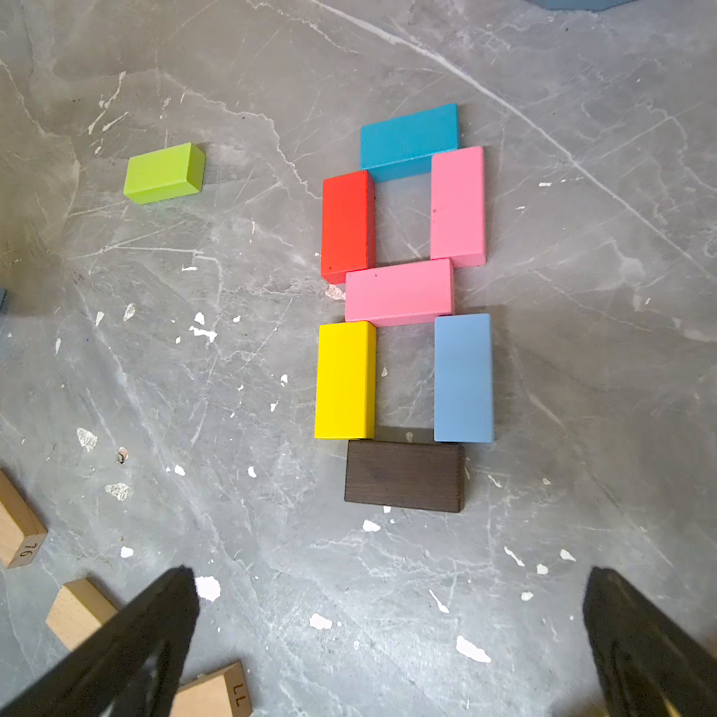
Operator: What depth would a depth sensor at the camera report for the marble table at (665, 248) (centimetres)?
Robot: 19.8 centimeters
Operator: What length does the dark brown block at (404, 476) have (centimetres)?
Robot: 5.8 centimeters
